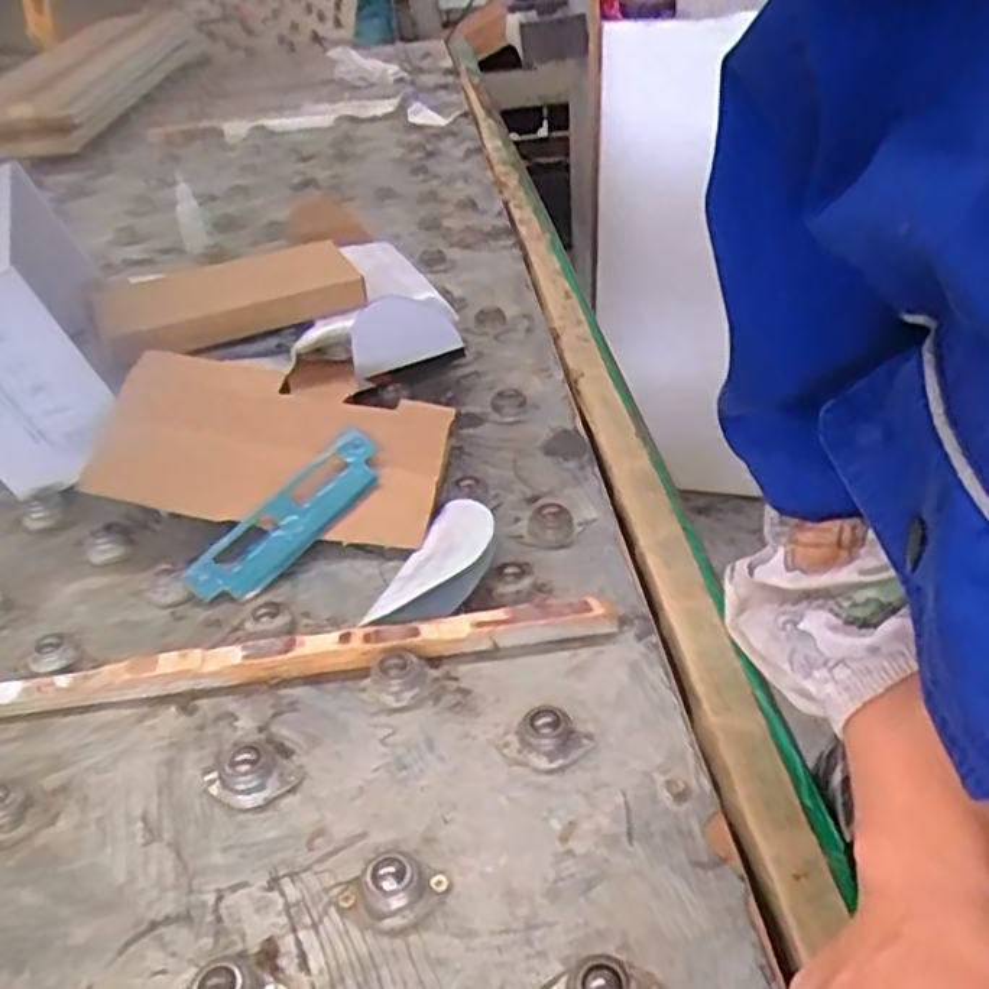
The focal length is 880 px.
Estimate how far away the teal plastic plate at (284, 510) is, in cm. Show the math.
Edges: (198, 599), (375, 448)
Physical size ≈ 14.4 cm
Size in pixels = √((375 − 198)² + (599 − 448)²) = 233 px
Distance = focal length × physical size ÷ size in pixels = 880 × 14.4 ÷ 233 = 54.4 cm
